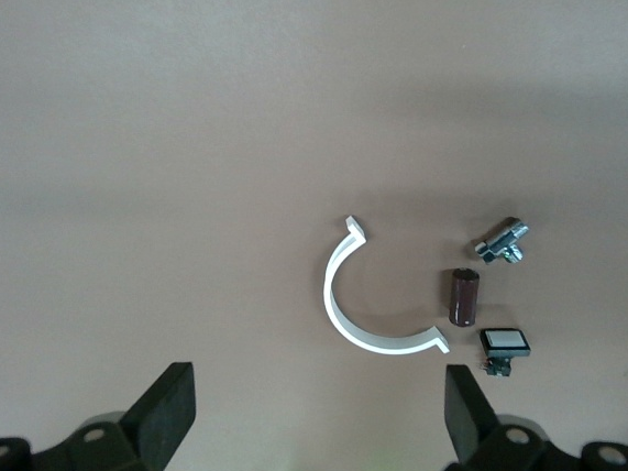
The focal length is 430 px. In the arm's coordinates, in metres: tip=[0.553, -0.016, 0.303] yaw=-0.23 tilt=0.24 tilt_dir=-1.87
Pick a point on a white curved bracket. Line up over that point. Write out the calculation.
White curved bracket: at (330, 300)
Where the gripper would land: (340, 191)
Error right in the picture: about -0.015 m
Error up in the picture: about -0.124 m
Picture right, in the arm's axes = (cos(yaw), sin(yaw)) = (cos(-0.23), sin(-0.23)) = (0.974, -0.228)
Picture up, in the arm's axes = (-sin(yaw), cos(yaw)) = (0.228, 0.974)
Move = error right * picture right + error up * picture up = -0.015 * (0.974, -0.228) + (-0.124) * (0.228, 0.974) = (-0.043, -0.117) m
Goal = tip + move = (0.553, -0.016) + (-0.043, -0.117) = (0.510, -0.133) m
Distance to move = sqrt((-0.043)^2 + (-0.117)^2) = 0.125 m
Already lined up (within 0.02 m)? 0.125 >= 0.02, so no
